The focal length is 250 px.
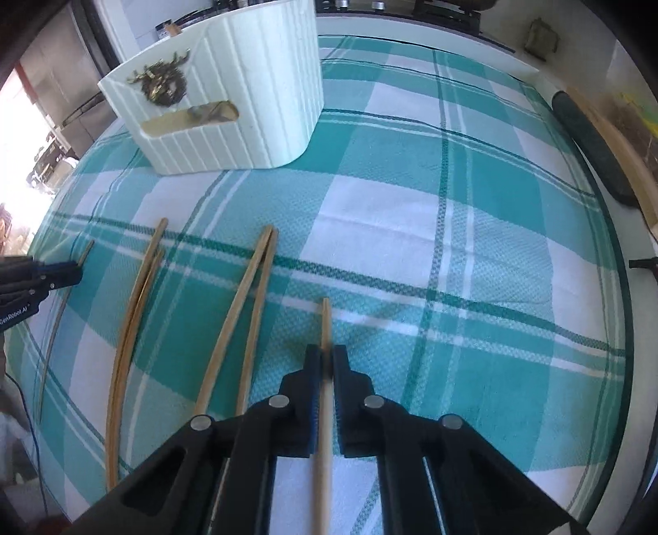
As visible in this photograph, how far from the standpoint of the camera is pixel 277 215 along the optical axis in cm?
16.1

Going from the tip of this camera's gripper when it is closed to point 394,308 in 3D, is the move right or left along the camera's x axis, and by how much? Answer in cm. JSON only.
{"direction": "right", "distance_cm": 3.6}

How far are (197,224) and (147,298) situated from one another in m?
0.065

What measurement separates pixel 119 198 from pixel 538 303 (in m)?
0.382

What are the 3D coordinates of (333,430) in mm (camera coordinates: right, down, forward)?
(5, 73, 113)

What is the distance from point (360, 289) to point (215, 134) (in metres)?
0.147

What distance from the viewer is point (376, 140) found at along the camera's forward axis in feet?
0.601

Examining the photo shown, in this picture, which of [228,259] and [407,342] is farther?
[228,259]

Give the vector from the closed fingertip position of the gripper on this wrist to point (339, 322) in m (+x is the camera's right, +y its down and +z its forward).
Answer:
(0.006, -0.017, 0.003)

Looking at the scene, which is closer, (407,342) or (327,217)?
(407,342)

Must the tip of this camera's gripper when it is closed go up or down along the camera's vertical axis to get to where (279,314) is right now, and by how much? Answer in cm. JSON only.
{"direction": "up", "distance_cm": 2.0}

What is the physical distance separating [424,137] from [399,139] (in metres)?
0.025

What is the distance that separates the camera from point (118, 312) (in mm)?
144

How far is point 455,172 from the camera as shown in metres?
0.166

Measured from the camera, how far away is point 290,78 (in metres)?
0.119

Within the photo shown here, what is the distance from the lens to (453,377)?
0.380 feet

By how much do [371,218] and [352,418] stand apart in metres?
0.119

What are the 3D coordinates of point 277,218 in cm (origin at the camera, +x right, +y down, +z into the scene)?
(-3.1, -4.3, 16.0)

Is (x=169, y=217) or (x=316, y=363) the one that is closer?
(x=316, y=363)

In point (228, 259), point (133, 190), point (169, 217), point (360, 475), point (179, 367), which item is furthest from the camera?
point (133, 190)

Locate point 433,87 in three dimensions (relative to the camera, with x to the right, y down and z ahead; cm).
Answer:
(13.8, -25.0, 22.6)

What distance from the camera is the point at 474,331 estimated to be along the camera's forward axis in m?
0.123

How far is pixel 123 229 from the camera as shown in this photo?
17.5 cm

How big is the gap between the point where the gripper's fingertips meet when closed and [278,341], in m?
0.027

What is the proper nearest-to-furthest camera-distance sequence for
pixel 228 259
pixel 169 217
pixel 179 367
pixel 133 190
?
1. pixel 179 367
2. pixel 228 259
3. pixel 169 217
4. pixel 133 190

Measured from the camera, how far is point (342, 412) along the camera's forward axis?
0.253 feet

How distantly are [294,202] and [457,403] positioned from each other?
158 millimetres
